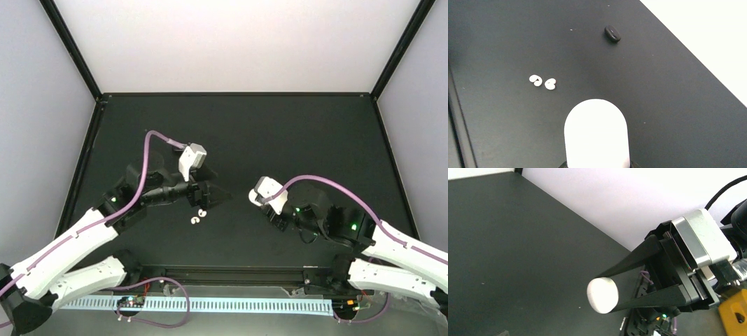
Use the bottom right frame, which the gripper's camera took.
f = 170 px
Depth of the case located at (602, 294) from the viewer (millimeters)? approximately 197mm
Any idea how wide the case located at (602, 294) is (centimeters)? approximately 3.8cm
